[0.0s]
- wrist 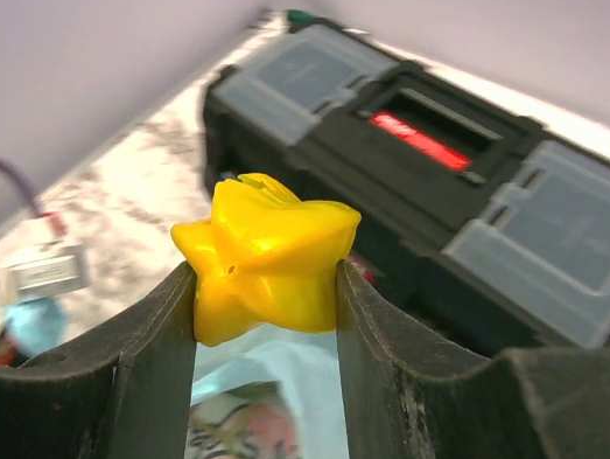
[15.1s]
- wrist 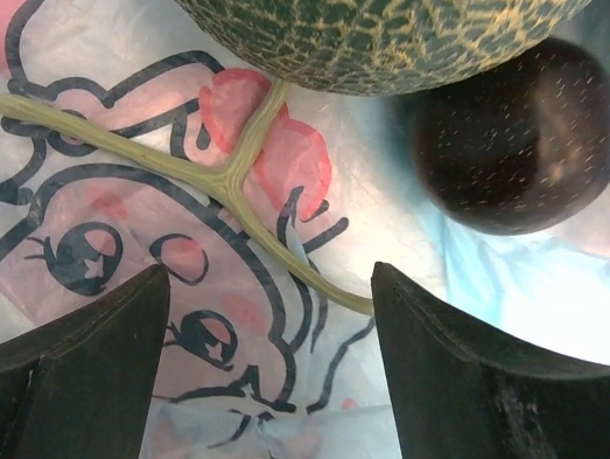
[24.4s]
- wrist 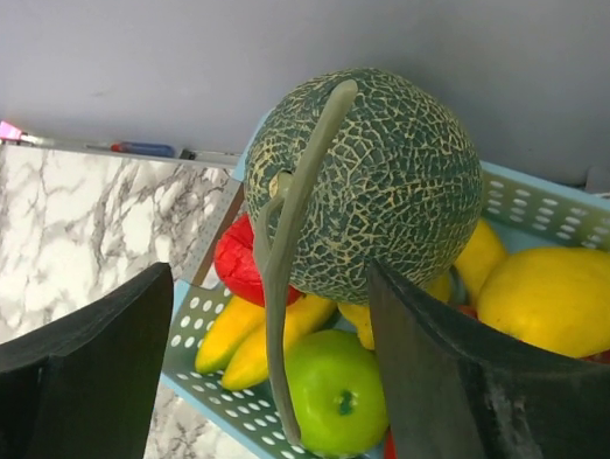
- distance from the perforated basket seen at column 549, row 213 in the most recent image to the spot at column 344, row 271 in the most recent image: 146 mm.
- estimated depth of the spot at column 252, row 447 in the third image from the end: 435 mm.
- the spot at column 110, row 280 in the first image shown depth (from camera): 550 mm.
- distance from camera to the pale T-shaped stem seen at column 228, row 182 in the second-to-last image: 147 mm.
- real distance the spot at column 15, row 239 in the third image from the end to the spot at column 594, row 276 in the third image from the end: 640 mm.
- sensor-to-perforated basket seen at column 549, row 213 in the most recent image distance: 270 mm.
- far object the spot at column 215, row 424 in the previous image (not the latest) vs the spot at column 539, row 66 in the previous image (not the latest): The spot at column 215, row 424 in the previous image (not the latest).
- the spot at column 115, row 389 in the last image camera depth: 98 mm.
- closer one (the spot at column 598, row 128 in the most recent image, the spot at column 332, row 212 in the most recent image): The spot at column 332, row 212 in the most recent image.
